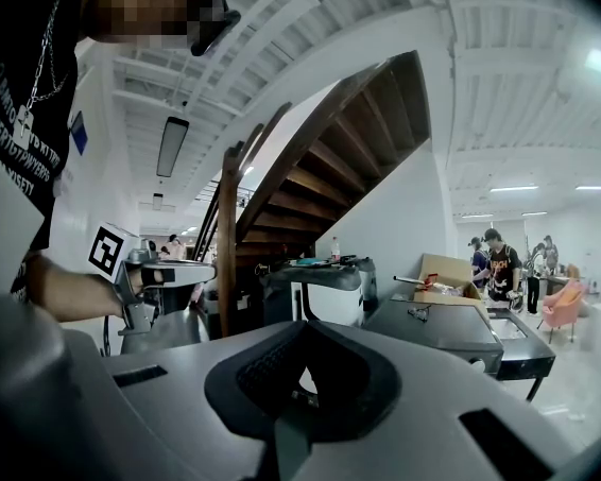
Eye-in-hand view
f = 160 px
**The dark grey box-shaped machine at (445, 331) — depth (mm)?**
476 millimeters

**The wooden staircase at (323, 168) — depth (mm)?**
1360 millimeters

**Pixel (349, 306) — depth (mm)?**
894 millimeters

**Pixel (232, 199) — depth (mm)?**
1598 millimeters

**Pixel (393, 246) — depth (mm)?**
1794 millimeters

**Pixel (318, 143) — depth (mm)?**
1152 millimeters

